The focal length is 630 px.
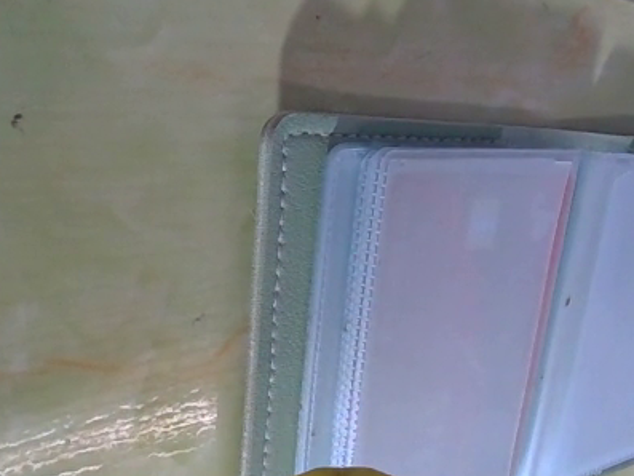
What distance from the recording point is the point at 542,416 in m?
0.16

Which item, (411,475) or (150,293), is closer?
(150,293)

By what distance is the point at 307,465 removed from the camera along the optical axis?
12.2 centimetres

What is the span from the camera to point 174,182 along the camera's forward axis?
4.09 inches

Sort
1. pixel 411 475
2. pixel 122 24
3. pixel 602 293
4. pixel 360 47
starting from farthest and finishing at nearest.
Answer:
pixel 602 293, pixel 411 475, pixel 360 47, pixel 122 24

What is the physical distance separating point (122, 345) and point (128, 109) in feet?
0.13

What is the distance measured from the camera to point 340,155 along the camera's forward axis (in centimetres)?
10.8

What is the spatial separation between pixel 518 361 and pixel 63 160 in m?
0.11

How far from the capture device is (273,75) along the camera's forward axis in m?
0.11

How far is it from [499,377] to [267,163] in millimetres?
79

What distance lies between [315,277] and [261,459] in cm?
3.7

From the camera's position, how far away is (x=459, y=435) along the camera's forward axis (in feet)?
0.47

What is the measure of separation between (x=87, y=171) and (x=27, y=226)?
1.2 cm

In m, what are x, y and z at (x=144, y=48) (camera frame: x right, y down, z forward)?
(-0.026, -0.028, 0.096)

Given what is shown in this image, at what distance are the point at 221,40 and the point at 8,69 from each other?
32 millimetres

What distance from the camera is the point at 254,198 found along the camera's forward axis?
112mm

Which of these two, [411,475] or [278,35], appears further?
[411,475]

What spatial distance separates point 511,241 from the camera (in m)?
0.13

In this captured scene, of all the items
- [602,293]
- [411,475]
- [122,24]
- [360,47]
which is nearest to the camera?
[122,24]

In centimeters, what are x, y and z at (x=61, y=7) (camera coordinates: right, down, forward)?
(-3.6, -3.2, 9.0)

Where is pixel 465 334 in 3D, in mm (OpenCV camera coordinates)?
(32, 21, 134)

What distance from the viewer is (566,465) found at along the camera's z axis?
0.562 feet

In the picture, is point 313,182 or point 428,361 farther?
point 428,361
